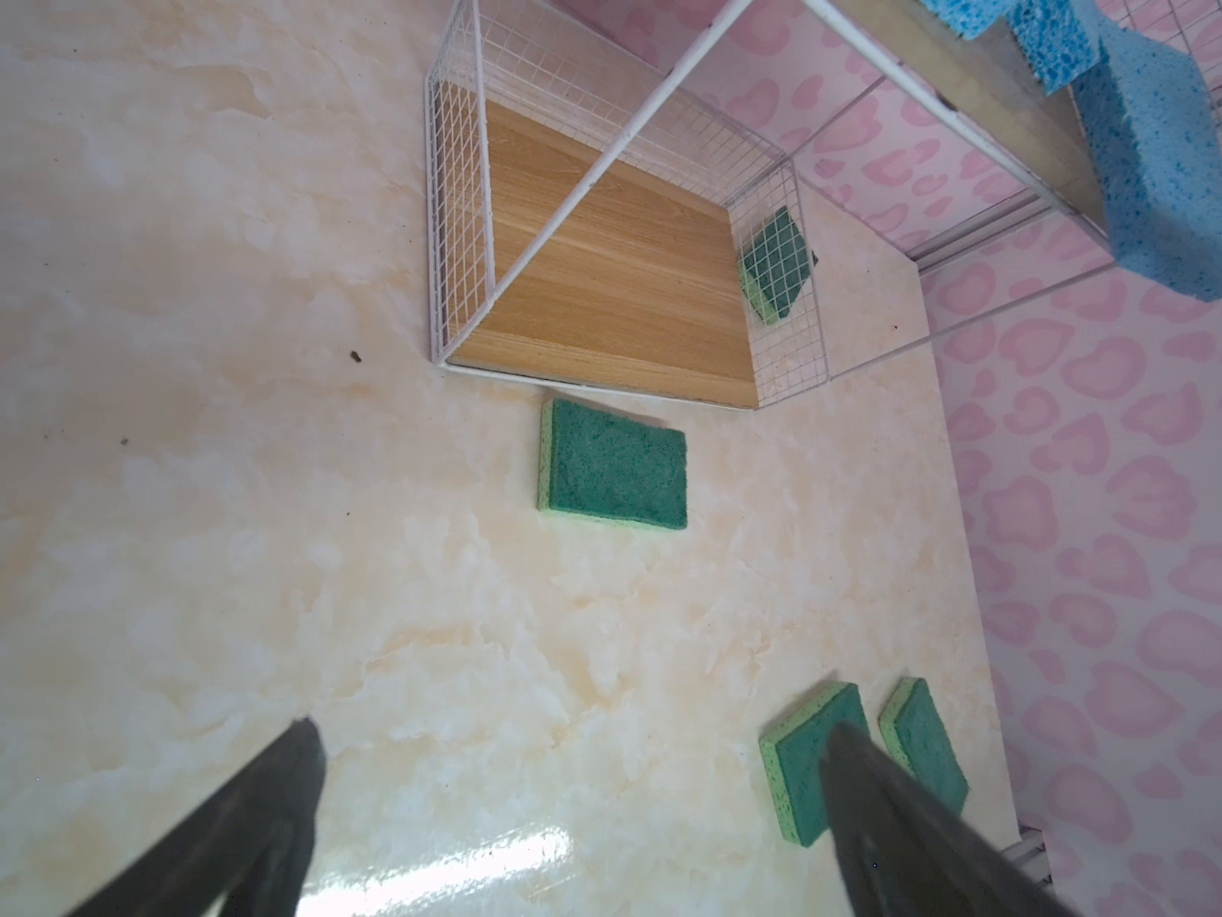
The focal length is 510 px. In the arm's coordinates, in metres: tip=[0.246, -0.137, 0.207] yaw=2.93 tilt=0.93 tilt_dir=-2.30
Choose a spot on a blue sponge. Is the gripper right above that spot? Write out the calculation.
Blue sponge: at (1144, 93)
Where the gripper would land: (349, 671)
Error right in the picture: about 0.250 m
Error up in the picture: about 0.231 m
Picture right, in the arm's axes = (cos(yaw), sin(yaw)) = (cos(2.93), sin(2.93)) = (-0.978, 0.210)
Picture up, in the arm's axes = (-sin(yaw), cos(yaw)) = (-0.210, -0.978)
Move = error right * picture right + error up * picture up = 0.250 * (-0.978, 0.210) + 0.231 * (-0.210, -0.978) = (-0.293, -0.173) m
New position = tip + move = (0.246, -0.137) + (-0.293, -0.173) = (-0.047, -0.310) m
Distance to move = sqrt((-0.293)^2 + (-0.173)^2) = 0.340 m
Lined up (within 0.02 m)? 0.340 >= 0.02, so no
